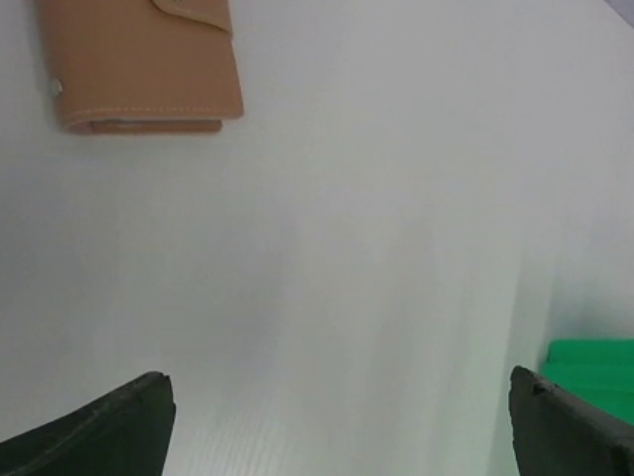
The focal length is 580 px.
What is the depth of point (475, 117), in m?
0.368
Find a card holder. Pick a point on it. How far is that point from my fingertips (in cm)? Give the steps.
Where the fingertips would meet: at (337, 386), depth ≈ 14.9 cm
Card holder: at (135, 28), depth ≈ 23.4 cm
Ahead = object depth - fingertip depth = 23.4 - 14.9 = 8.5 cm
Right of the fingertips ≈ -8.2 cm
Down from the fingertips ≈ -13.5 cm
Distance = √(ahead² + right² + down²) = √(8.5² + (-8.2)² + (-13.5)²) = 17.9 cm
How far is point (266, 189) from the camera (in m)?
0.287
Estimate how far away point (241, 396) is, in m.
0.274
